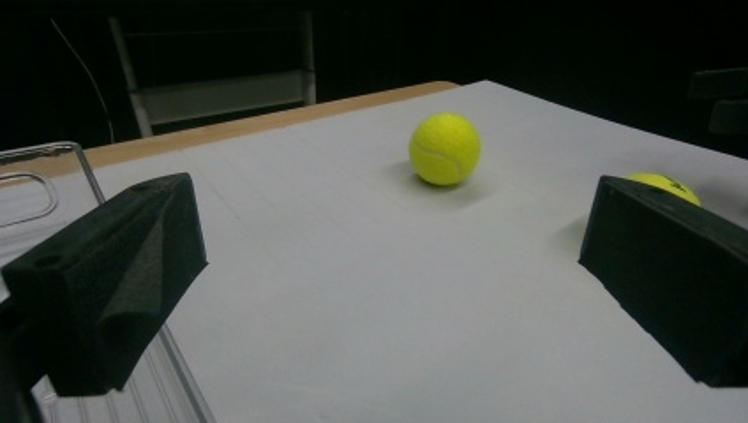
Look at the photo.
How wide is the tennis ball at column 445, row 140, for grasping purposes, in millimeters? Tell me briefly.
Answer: Maybe 64 mm.
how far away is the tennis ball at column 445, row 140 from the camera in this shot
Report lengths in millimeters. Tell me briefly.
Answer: I'd say 330 mm.
